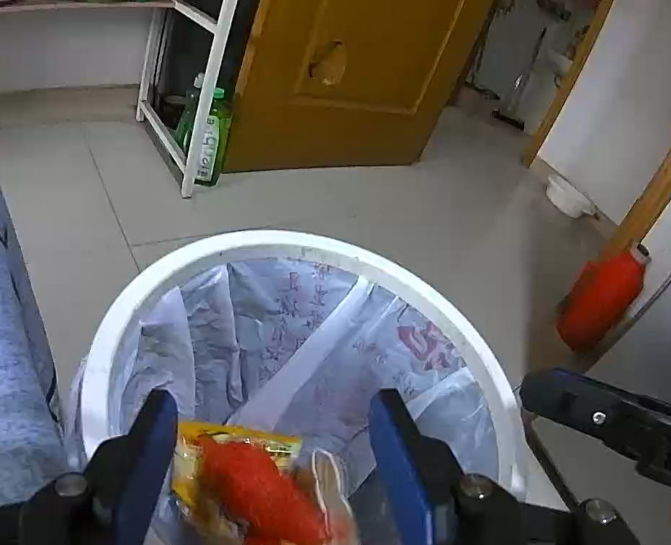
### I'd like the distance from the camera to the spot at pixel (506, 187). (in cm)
around 186.2 centimetres

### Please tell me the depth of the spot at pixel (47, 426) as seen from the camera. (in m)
around 0.129 metres

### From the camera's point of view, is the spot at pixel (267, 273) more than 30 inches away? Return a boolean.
false

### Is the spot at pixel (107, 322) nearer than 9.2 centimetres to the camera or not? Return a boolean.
false

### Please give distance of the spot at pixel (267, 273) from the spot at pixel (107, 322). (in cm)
around 11.8 centimetres

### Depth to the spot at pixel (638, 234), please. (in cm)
around 98.2 centimetres

